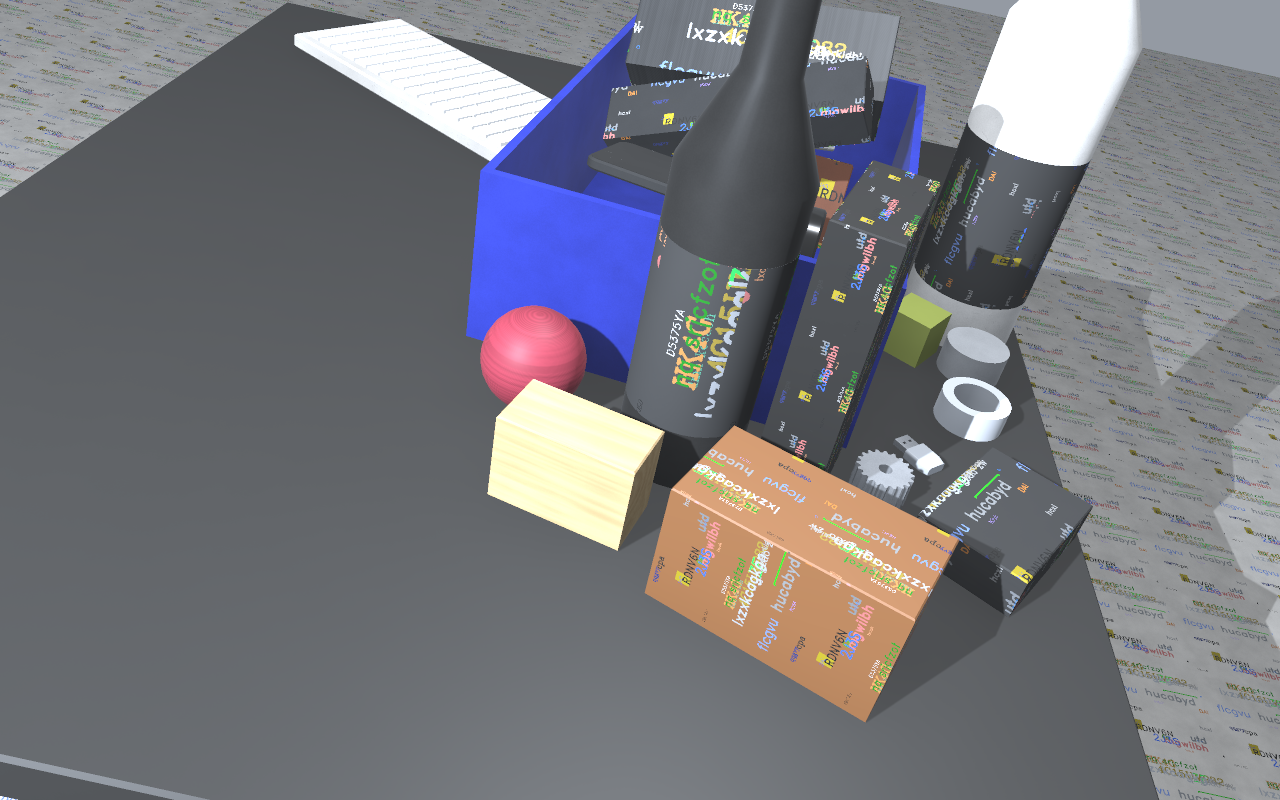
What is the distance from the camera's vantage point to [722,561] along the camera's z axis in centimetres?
49.8

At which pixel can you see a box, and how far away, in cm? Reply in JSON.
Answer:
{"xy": [848, 311], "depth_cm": 51.0}

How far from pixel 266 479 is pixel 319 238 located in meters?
0.26

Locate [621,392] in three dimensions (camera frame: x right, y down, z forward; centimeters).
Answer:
(-1.2, -0.5, 67.4)

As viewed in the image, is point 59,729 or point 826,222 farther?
point 826,222

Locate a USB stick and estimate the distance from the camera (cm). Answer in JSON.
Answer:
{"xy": [919, 455], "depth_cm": 66.2}

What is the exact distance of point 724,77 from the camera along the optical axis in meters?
0.76

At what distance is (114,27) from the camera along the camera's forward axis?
9.705ft

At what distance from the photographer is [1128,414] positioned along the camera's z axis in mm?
2245

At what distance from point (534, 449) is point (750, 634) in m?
0.14

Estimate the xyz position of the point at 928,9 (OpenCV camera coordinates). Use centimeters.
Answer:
(130.0, -176.0, 469.5)

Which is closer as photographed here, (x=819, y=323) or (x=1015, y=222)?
(x=819, y=323)

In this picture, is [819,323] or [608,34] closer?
[819,323]

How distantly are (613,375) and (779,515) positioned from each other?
21.9cm

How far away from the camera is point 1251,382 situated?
2.45 metres

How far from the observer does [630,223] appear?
617 mm

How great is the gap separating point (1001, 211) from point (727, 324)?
0.29 metres

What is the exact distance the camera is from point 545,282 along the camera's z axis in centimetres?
65.5

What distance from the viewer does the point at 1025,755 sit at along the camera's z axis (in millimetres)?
498
